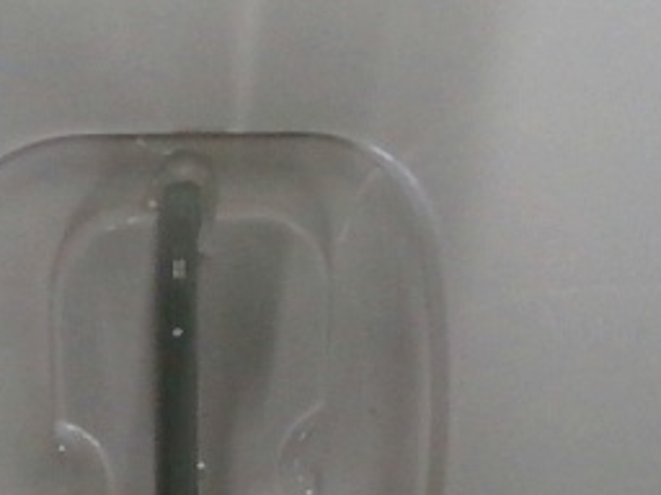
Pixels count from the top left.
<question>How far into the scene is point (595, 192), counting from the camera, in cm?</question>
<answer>21.4 cm</answer>
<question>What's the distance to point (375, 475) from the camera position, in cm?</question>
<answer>21.6 cm</answer>
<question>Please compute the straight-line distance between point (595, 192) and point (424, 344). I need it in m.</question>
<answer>0.048 m</answer>
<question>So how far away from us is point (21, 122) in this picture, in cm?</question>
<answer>19.2 cm</answer>
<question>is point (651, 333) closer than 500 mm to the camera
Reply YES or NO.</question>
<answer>YES</answer>
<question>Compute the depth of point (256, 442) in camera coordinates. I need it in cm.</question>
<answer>21.2 cm</answer>
